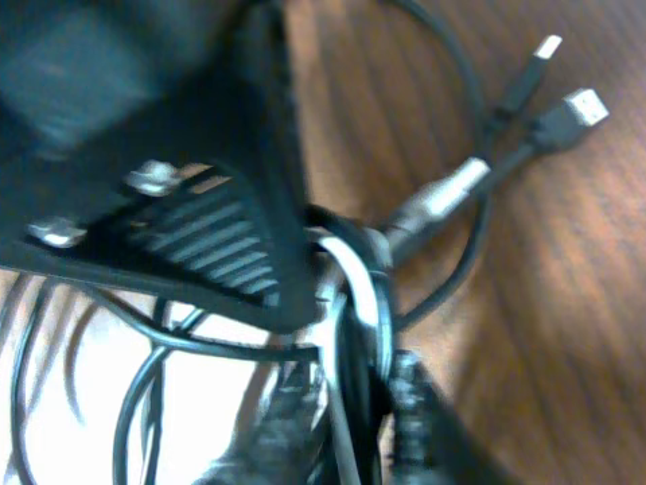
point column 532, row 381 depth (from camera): 15 centimetres.
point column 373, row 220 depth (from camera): 17 centimetres.
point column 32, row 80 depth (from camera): 4 centimetres.
